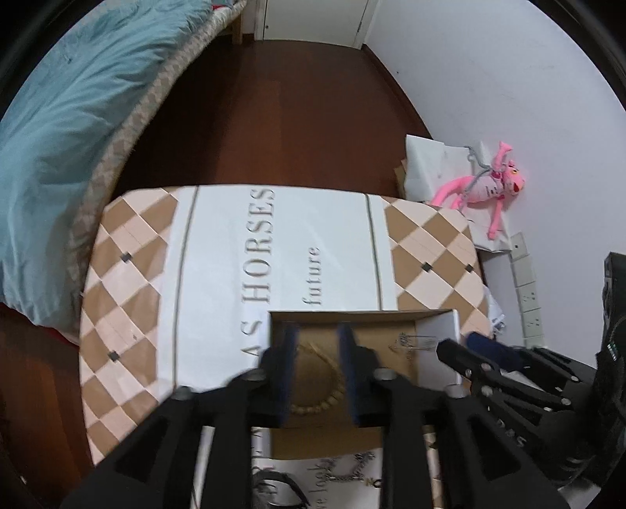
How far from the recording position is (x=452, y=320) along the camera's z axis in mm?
200

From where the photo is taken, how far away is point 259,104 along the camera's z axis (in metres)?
0.963

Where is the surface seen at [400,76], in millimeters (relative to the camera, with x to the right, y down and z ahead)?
(545, -1200, 1102)

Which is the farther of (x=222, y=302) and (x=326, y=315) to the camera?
(x=222, y=302)

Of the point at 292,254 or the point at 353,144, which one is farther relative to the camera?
the point at 353,144

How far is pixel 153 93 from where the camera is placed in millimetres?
360

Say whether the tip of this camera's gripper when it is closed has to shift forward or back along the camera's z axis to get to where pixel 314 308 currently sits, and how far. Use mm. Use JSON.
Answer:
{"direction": "forward", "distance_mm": 120}

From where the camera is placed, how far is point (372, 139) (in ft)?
3.288

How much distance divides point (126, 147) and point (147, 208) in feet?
0.754

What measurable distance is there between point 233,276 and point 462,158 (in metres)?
0.908

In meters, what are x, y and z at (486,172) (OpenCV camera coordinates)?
(0.569, -0.309, 0.599)

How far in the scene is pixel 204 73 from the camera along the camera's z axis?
101.9 centimetres

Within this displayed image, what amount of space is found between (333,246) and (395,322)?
4.47 inches

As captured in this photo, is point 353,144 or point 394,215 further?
point 353,144

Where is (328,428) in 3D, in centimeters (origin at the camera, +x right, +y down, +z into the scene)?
(1.5, 16.5, 20.4)

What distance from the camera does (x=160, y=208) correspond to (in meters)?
0.255

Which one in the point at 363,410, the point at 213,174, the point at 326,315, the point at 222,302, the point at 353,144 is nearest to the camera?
the point at 363,410

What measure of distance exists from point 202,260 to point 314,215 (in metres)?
0.141

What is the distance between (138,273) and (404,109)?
4.970 feet

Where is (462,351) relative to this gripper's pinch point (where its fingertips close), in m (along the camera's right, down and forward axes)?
(0.103, 0.024, 0.005)

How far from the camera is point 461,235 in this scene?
324 mm

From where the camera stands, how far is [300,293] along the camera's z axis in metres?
0.253

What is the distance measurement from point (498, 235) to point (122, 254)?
97.1 centimetres

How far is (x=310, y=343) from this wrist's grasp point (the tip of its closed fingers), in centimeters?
11.4

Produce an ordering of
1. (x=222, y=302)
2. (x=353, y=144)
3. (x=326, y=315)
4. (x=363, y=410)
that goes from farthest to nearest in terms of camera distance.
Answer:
(x=353, y=144), (x=222, y=302), (x=326, y=315), (x=363, y=410)

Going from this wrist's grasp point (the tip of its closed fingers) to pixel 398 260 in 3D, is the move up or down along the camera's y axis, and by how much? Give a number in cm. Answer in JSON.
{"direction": "up", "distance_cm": 4.2}

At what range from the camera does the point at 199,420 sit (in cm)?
6.5
